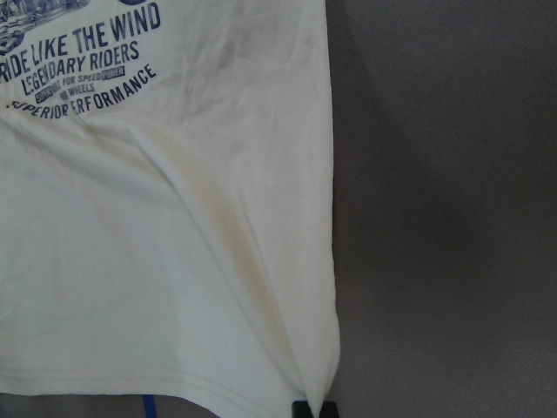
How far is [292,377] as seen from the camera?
0.716 feet

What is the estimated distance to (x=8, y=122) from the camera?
0.32 metres

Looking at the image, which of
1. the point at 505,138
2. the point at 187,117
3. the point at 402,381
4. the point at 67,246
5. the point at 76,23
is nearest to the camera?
the point at 505,138

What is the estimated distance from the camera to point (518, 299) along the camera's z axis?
22.3 cm

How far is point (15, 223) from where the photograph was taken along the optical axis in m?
0.33

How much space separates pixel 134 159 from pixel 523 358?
275 millimetres

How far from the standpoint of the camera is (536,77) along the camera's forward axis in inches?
8.37

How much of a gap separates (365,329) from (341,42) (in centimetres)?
17.6

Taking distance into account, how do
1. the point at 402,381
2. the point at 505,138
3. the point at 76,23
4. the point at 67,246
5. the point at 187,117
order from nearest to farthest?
the point at 505,138, the point at 402,381, the point at 187,117, the point at 76,23, the point at 67,246

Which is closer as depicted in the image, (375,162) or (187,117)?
(375,162)

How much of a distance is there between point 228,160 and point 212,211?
3.5cm

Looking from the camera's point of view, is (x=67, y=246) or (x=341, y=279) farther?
(x=67, y=246)

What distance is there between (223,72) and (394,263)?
0.16 metres

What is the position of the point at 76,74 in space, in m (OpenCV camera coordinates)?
(-0.152, -0.100, 0.301)

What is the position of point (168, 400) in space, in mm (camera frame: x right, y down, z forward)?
(-85, 148, 309)

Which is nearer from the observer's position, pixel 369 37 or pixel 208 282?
pixel 369 37

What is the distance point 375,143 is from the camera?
240 mm

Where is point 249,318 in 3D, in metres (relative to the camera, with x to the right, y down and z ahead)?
(-0.018, 0.066, 0.241)

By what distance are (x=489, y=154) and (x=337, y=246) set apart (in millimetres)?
101

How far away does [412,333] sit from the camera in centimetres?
24.2

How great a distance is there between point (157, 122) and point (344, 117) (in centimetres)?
13.1

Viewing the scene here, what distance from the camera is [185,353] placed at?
0.28 metres

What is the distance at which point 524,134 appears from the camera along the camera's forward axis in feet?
0.71
